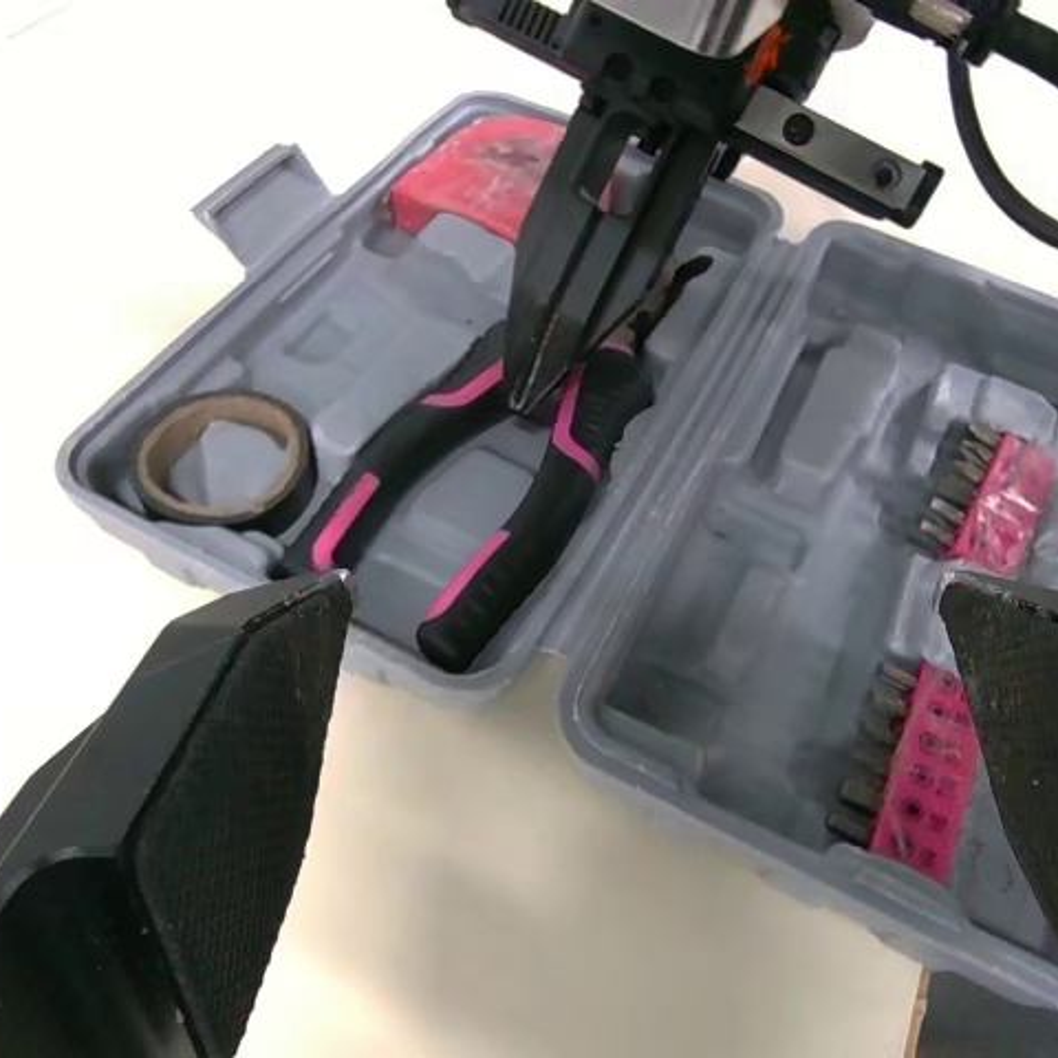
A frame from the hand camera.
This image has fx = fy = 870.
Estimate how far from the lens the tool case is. 8.3 inches.
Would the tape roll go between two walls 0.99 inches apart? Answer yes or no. No.
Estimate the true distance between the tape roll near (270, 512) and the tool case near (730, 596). 4.4 inches.
